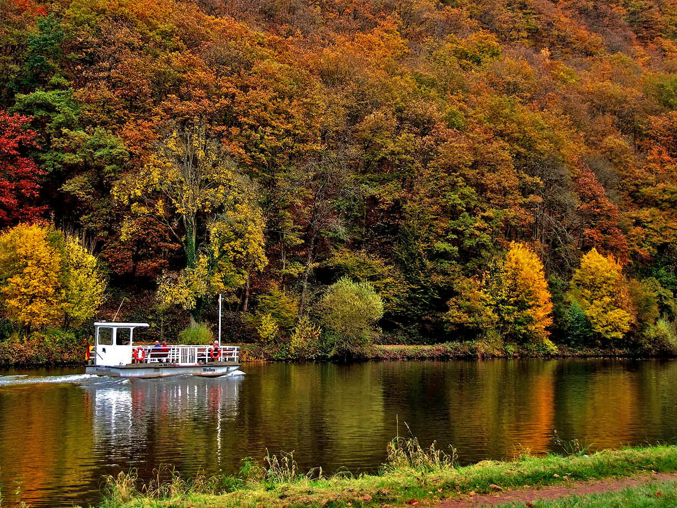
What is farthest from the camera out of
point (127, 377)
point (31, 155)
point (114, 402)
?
point (31, 155)

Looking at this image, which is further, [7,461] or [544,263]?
[544,263]

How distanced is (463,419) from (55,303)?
31.3 metres

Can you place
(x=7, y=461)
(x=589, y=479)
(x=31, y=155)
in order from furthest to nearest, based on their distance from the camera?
1. (x=31, y=155)
2. (x=7, y=461)
3. (x=589, y=479)

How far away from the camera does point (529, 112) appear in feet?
253

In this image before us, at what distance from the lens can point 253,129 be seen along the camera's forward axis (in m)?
61.0

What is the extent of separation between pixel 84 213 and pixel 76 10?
22.5 m

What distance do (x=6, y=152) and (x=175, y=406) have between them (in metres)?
34.8

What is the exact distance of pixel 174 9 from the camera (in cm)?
7116

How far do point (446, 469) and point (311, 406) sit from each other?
13.8 m

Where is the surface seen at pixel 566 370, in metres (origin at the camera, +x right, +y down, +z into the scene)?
(16.03, 8.16, 47.02)

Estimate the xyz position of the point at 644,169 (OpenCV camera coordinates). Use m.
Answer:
(35.87, -9.89, 78.60)

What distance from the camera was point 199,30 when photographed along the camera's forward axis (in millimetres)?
67650

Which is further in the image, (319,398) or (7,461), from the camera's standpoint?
(319,398)

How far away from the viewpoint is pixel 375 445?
20.8m

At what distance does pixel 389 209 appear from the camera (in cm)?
6803

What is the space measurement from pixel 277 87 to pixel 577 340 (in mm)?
37182

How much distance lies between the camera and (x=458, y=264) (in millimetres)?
63511

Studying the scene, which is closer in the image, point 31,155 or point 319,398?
point 319,398

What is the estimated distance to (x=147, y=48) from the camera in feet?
208

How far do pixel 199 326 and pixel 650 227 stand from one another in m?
51.0

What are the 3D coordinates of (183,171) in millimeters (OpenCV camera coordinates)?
(-12202, -6498, 52055)

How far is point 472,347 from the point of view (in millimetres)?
58265
